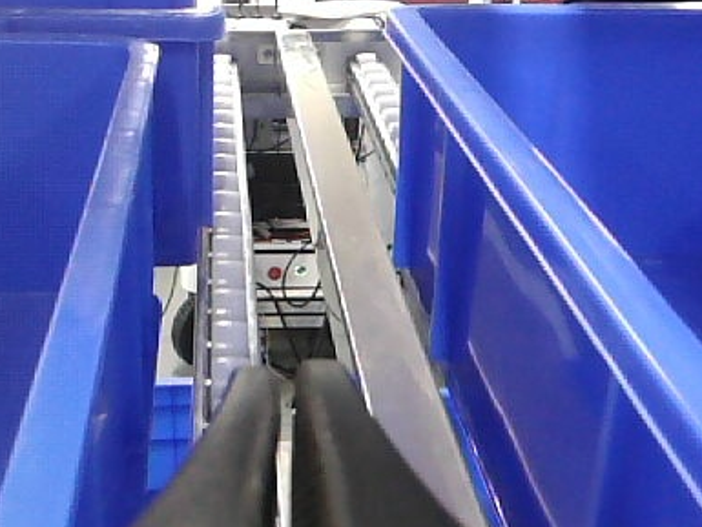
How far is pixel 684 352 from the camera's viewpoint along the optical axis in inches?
8.82

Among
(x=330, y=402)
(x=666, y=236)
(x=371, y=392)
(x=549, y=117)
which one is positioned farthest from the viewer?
(x=666, y=236)

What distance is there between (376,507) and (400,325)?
1.359 feet

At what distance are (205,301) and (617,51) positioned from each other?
29.6 centimetres

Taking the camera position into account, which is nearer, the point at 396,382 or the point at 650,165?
the point at 396,382

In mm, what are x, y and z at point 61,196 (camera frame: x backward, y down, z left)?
(-508, -39, 167)

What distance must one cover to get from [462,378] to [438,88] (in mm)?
148

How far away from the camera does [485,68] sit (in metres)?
0.545

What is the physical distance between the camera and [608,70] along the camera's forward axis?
0.558 metres

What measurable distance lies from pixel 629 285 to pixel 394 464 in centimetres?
17.3

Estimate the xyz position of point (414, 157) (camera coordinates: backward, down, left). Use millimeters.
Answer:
(-528, -62, -37)

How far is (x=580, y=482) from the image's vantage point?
30.8 centimetres

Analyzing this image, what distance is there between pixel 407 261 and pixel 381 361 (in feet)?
0.381

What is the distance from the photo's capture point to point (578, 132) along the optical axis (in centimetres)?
57.6

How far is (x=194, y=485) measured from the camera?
86 millimetres

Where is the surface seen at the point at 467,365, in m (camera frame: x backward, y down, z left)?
(-0.450, 0.050, -0.057)

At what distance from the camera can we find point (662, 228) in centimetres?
62.0

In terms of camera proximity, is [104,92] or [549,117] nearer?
[104,92]

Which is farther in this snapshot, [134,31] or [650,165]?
[650,165]

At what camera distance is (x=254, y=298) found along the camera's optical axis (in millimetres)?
557

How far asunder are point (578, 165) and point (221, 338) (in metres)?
0.255

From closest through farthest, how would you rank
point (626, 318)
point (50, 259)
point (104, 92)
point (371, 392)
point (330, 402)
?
point (330, 402), point (626, 318), point (371, 392), point (104, 92), point (50, 259)

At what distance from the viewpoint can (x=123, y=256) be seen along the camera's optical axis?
0.270 m
